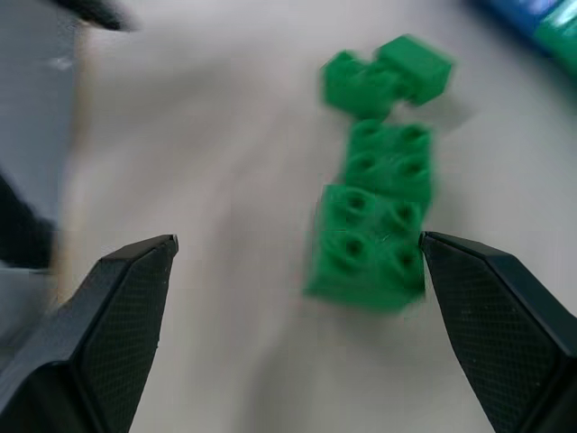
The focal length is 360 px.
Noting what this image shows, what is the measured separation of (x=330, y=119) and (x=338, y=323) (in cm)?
9.2

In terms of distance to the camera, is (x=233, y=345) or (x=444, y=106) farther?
(x=444, y=106)

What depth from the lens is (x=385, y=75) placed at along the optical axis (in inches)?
6.04

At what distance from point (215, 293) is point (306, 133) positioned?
0.266 ft

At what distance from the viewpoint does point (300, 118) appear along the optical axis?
16.3cm

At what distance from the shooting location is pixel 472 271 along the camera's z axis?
0.076m

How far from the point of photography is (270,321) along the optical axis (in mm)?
115

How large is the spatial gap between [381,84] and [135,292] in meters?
0.129

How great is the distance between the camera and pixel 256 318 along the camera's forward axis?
4.52 inches

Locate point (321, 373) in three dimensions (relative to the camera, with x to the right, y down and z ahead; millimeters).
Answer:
(11, 47, 105)

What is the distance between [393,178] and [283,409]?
3.16 inches

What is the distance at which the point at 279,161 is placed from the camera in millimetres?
151

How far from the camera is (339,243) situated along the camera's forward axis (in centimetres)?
10.1

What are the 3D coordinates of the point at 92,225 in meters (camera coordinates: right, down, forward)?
(-0.075, 0.004, 0.138)

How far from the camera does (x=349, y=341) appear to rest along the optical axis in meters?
0.108

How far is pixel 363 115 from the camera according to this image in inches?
6.41

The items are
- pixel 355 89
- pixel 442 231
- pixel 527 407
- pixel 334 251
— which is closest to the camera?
pixel 527 407

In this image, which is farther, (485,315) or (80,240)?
(80,240)

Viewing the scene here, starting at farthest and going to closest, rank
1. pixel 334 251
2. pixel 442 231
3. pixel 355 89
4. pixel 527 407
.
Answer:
pixel 355 89 > pixel 442 231 > pixel 334 251 > pixel 527 407

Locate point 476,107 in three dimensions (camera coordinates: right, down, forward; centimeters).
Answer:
(8.4, -4.7, 15.5)

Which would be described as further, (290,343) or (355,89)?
(355,89)

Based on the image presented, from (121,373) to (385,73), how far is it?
0.482 ft

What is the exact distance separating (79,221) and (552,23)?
0.210 m
